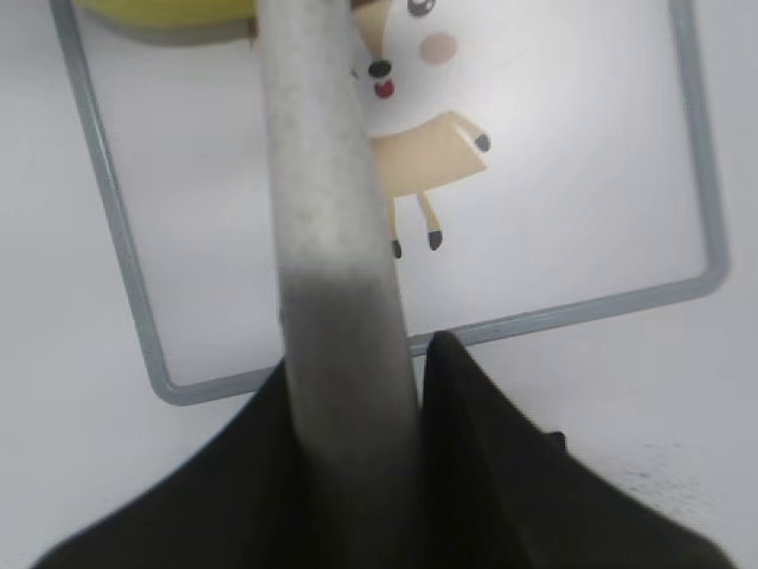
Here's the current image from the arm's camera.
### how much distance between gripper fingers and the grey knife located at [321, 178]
Looks like 5.3 centimetres.

